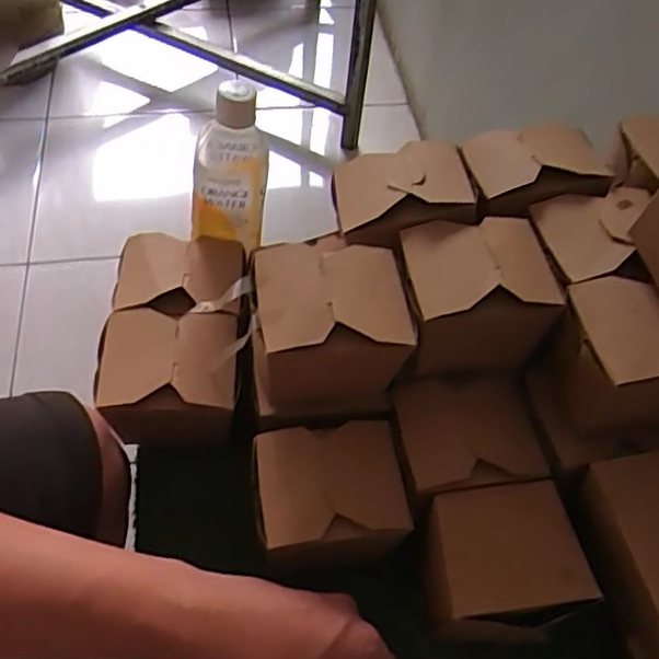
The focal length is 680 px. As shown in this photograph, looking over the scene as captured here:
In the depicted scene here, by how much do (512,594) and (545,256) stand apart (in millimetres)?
230

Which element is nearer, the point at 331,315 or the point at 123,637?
the point at 123,637

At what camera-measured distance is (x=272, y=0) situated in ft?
5.86

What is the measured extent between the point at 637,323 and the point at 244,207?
30.4 centimetres

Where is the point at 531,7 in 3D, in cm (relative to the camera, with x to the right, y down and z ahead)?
(39.6, -63.2, 134.2)

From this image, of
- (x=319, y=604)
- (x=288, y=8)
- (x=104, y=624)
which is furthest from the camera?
(x=288, y=8)

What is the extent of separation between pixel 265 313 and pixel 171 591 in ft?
0.57

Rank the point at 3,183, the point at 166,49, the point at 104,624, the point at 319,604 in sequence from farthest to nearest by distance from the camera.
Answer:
the point at 166,49 > the point at 3,183 > the point at 319,604 > the point at 104,624

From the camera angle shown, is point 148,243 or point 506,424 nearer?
point 506,424

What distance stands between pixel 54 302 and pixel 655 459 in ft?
3.40

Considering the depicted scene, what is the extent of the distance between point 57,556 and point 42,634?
3.5cm

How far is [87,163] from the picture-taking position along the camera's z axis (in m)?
1.53

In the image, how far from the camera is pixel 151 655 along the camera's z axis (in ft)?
1.11

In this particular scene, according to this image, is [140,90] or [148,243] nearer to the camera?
[148,243]

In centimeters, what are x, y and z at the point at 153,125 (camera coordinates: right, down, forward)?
(-42.5, -49.4, 165.8)

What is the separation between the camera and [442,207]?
0.48m

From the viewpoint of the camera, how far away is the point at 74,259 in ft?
4.05

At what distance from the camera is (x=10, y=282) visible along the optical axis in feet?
3.98

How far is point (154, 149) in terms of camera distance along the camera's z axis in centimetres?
177.1

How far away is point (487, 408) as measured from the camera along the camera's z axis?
49.5 cm

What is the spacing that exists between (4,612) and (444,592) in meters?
0.25

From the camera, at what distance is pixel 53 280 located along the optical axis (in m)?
1.21

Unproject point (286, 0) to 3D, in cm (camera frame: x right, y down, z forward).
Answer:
(-11.4, -87.1, 181.2)
